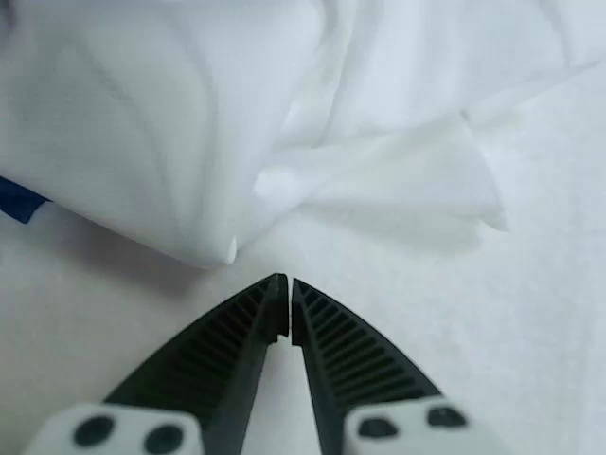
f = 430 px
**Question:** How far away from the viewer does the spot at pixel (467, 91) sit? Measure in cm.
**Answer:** 14.1 cm.

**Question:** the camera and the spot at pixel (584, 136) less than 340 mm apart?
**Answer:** Yes.

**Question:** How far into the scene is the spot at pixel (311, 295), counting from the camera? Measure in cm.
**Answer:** 11.9 cm.

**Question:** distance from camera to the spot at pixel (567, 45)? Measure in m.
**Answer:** 0.144 m.

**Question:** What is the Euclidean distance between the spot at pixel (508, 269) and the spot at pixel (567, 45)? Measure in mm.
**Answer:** 78 mm.

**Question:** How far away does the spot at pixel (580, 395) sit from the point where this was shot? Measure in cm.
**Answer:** 13.2 cm.

